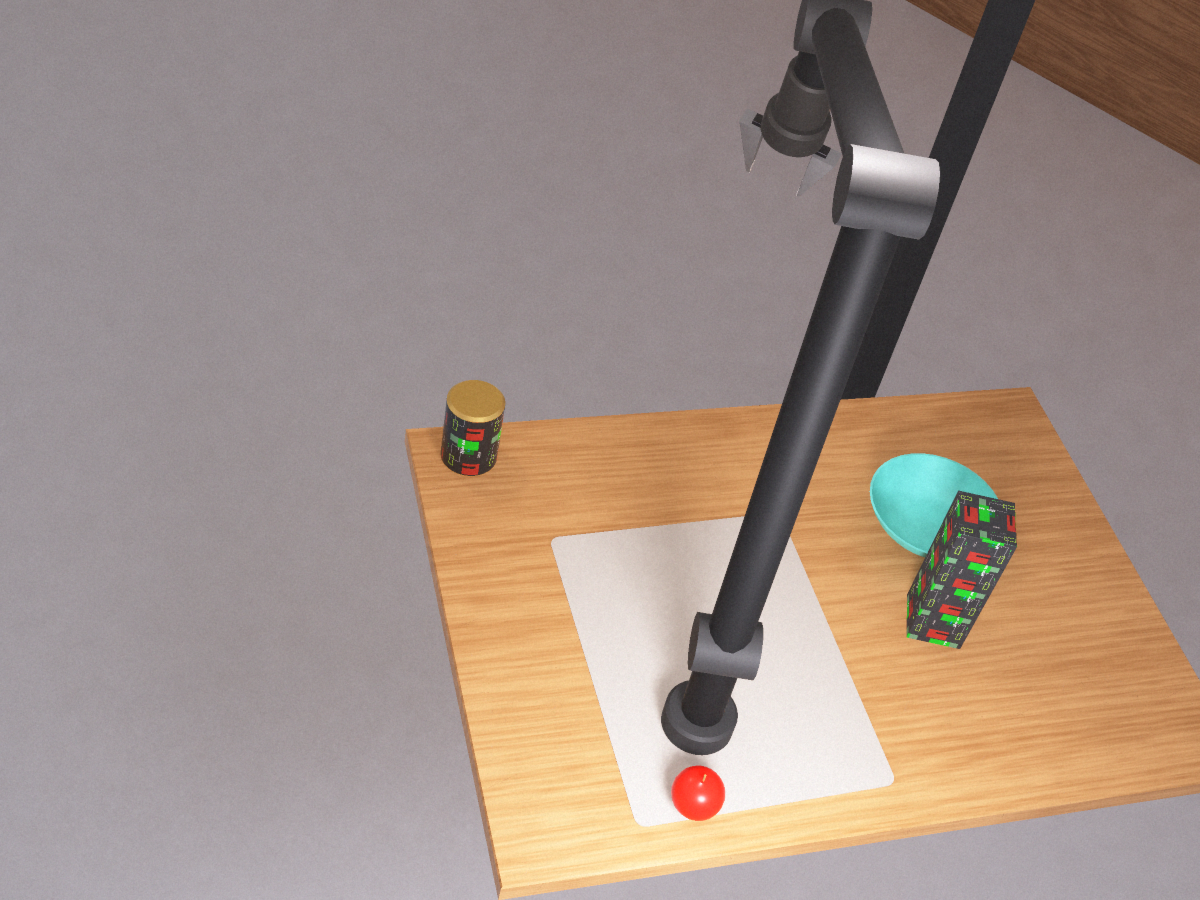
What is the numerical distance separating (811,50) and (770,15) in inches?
124.62

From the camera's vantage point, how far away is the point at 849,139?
4.265 ft

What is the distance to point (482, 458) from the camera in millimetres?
1955

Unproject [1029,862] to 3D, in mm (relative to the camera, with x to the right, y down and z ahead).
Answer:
(784, 753, 2795)

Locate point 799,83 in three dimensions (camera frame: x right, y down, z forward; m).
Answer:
(0.222, -0.407, 1.701)

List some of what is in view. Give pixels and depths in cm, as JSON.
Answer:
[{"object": "box", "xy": [961, 569], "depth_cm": 180.3}, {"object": "can", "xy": [472, 427], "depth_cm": 190.7}]

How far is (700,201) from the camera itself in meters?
3.985

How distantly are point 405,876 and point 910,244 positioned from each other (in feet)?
4.973

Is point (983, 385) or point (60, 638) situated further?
point (983, 385)

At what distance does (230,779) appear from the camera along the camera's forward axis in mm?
2663

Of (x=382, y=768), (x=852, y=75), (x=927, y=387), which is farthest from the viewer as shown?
(x=927, y=387)

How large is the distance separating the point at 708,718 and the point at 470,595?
1.092 ft

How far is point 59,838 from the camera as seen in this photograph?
2.543m

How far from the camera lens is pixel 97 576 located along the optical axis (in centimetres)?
290.7

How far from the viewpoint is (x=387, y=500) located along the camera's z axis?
10.309ft

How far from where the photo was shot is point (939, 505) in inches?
81.36

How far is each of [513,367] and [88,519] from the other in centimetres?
98.5

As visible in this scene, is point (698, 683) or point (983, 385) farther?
point (983, 385)
